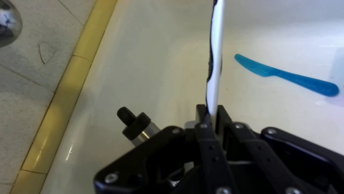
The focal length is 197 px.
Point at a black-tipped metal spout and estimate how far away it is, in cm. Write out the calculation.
Pixel: (138, 126)
Opposite edges: (123, 134), (145, 114)
Size in pixels = √((145 - 123)² + (134 - 114)²) = 30 px
True size ≈ 3.5 cm
Depth = focal length · true size / size in pixels = 197 · 3.5 / 30 = 23.0 cm
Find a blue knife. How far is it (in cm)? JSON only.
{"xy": [287, 75], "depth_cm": 34.4}
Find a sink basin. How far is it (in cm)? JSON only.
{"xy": [134, 67], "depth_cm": 33.8}
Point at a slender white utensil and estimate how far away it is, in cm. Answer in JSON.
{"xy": [216, 53], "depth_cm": 14.3}
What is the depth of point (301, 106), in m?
0.318
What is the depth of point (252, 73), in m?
0.367
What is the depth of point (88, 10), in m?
0.297
